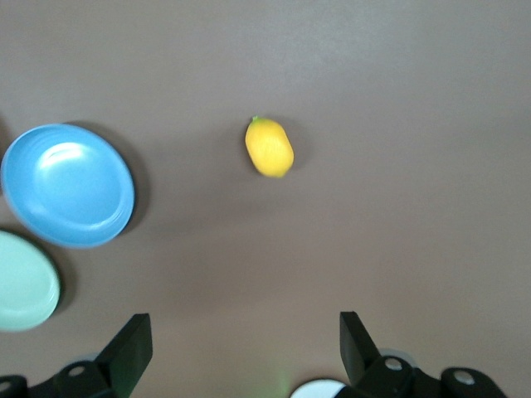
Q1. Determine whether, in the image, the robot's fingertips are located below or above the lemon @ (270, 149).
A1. below

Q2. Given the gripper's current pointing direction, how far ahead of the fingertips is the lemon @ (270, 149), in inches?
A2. 11.7 in

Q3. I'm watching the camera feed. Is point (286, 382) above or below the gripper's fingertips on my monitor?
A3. below

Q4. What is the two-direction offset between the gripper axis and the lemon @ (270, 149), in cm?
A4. right: 1.7 cm, up: 9.7 cm

